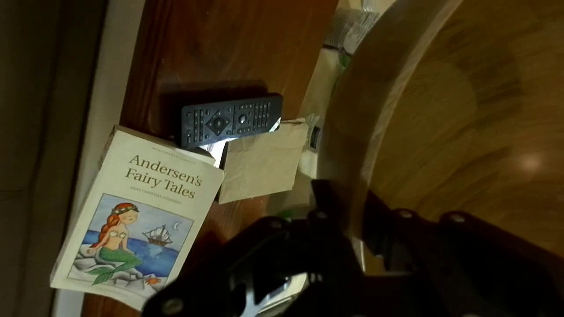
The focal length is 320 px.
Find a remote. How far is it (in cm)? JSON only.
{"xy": [216, 121], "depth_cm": 40.2}
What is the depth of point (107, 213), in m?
0.359
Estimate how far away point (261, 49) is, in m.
0.430
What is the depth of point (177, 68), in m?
0.366
